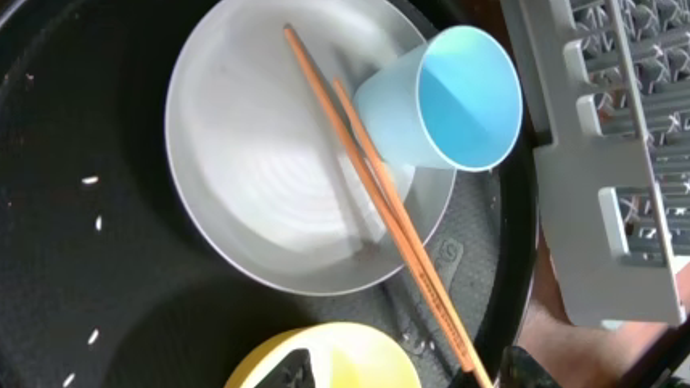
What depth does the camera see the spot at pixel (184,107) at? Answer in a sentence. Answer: The distance between the lens and the spot at pixel (184,107) is 28.4cm.
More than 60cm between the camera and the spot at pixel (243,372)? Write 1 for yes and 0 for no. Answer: 0
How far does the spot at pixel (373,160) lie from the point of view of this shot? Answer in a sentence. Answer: In camera coordinates, the spot at pixel (373,160) has a depth of 31.1cm.
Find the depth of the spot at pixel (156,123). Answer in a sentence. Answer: By my estimate, the spot at pixel (156,123) is 28.4cm from the camera.
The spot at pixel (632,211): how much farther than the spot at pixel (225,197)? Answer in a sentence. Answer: The range offset of the spot at pixel (632,211) beyond the spot at pixel (225,197) is 7.5cm.
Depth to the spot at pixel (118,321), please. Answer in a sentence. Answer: The distance between the lens and the spot at pixel (118,321) is 27.3cm.
